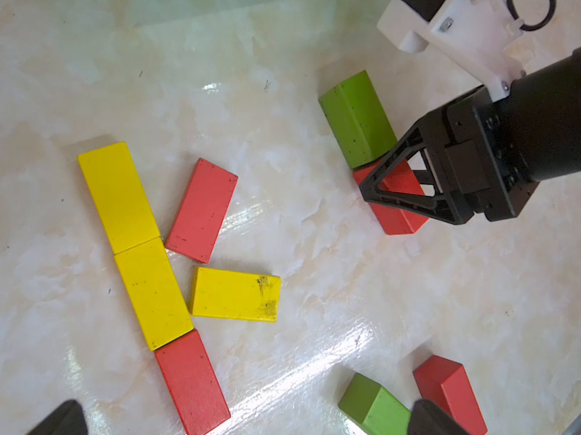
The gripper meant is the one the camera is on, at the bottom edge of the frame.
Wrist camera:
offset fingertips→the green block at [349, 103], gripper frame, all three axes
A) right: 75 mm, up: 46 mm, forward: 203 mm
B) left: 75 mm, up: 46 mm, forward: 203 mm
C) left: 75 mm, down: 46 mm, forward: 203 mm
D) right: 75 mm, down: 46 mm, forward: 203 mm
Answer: A
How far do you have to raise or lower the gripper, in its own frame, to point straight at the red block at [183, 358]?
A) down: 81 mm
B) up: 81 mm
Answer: A
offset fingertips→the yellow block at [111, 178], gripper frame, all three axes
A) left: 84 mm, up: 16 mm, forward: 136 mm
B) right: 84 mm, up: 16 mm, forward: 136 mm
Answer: A
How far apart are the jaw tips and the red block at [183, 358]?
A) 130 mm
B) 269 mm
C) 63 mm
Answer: A
